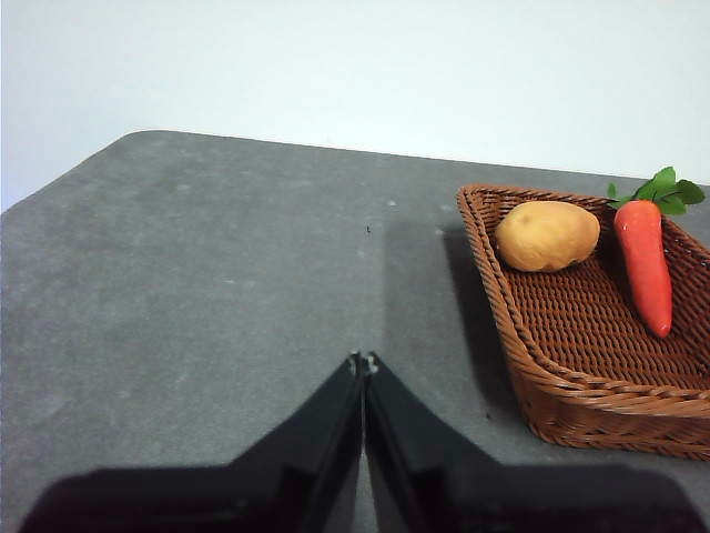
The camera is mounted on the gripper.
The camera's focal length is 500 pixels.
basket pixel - (577, 389)
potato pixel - (546, 235)
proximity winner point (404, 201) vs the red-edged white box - Can't see any red-edged white box
